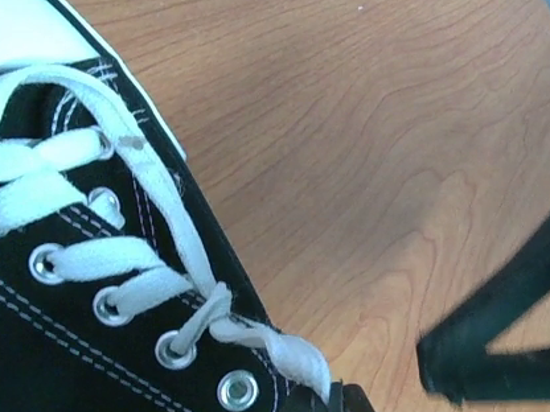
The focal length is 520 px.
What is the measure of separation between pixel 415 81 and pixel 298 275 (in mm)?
157

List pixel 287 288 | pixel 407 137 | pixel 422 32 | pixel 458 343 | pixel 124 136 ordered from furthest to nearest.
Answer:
pixel 422 32, pixel 407 137, pixel 287 288, pixel 124 136, pixel 458 343

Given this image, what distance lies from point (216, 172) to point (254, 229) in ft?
0.086

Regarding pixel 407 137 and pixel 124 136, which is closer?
pixel 124 136

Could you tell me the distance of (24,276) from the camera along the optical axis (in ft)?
0.391

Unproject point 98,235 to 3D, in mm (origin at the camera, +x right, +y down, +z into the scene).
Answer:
(-40, 7, 122)

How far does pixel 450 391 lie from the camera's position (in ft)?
0.377

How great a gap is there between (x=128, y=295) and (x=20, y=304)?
0.078ft

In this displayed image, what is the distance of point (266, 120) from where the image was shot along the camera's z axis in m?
0.225

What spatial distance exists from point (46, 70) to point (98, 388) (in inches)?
2.94

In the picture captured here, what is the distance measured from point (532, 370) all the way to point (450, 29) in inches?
11.13

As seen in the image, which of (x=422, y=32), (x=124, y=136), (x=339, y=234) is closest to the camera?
(x=124, y=136)

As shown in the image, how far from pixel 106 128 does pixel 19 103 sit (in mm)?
20

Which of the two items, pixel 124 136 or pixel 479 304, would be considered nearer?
pixel 479 304

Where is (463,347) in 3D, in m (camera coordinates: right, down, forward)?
(0.043, 0.033, 0.114)

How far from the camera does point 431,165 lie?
279 mm

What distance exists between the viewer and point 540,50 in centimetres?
42.1

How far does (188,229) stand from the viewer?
0.437ft

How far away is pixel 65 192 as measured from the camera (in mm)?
122

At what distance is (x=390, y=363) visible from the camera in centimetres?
21.3

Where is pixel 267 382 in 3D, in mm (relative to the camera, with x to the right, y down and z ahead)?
(-2, 43, 124)

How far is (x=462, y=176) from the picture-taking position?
29.2 centimetres

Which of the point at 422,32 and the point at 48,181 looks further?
the point at 422,32
